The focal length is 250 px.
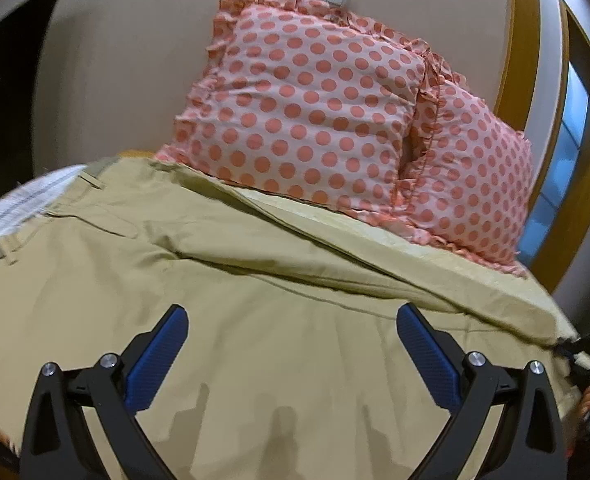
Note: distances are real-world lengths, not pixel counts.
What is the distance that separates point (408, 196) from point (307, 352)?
46.3 centimetres

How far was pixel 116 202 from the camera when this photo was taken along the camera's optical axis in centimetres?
26.5

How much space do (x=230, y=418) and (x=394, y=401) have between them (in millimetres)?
122

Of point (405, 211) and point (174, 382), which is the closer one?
point (174, 382)

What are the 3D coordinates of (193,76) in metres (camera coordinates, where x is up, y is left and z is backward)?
(0.378, 0.233, -0.458)

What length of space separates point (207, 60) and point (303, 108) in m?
0.280

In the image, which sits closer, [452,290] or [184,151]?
[452,290]

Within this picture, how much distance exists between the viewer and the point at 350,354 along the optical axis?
0.190 m

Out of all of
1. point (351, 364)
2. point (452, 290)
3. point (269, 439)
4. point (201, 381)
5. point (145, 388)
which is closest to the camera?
point (145, 388)

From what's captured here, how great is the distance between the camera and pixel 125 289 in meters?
0.168

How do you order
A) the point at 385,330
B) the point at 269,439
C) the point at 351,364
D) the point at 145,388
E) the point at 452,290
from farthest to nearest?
the point at 452,290, the point at 385,330, the point at 351,364, the point at 269,439, the point at 145,388

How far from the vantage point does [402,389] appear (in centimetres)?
16.7

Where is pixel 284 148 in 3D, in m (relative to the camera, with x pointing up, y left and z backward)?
(0.158, 0.018, -0.416)

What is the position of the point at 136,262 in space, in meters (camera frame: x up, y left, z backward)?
(-0.020, 0.141, -0.192)

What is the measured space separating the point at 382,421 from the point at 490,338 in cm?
22.8

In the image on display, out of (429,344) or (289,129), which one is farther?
(289,129)

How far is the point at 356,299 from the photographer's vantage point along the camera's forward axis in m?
0.255

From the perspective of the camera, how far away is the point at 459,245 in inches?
19.61

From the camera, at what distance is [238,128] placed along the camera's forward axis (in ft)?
1.309

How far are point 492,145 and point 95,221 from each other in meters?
0.740

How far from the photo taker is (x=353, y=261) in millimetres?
292

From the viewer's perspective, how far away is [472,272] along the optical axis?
413mm

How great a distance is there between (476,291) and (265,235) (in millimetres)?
350
